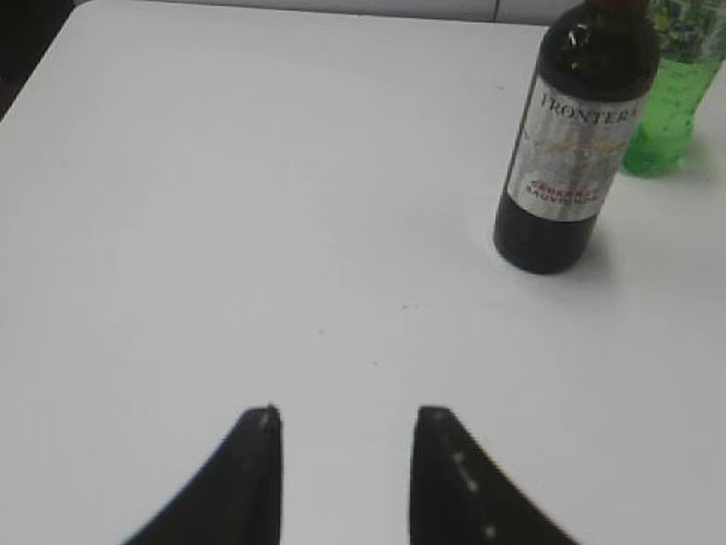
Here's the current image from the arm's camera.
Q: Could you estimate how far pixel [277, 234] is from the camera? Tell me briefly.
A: The distance from the camera to pixel [277, 234] is 48.4 centimeters.
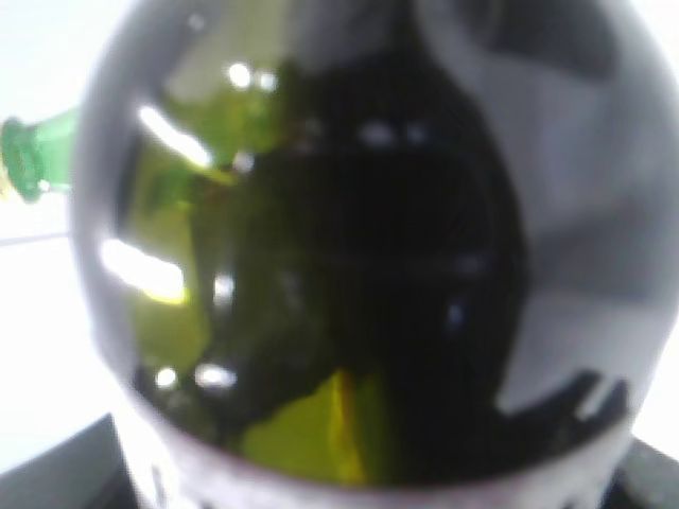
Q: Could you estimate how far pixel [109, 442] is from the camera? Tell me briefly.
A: The distance from the camera to pixel [109, 442] is 7.8 centimeters.
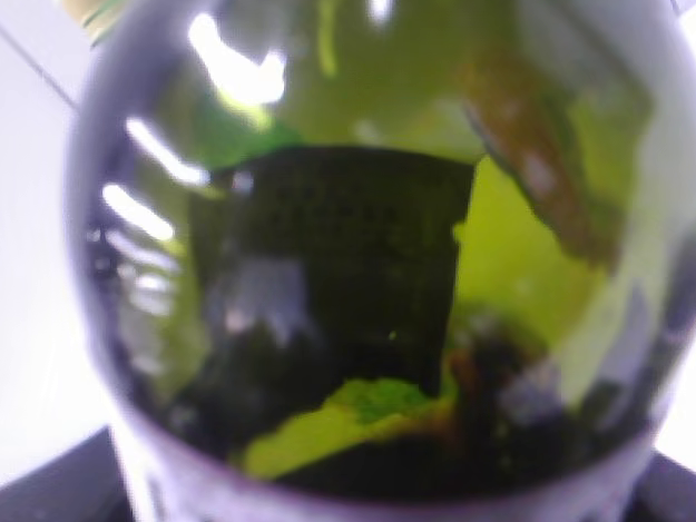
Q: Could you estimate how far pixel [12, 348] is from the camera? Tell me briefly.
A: The distance from the camera to pixel [12, 348] is 42.7 centimeters.
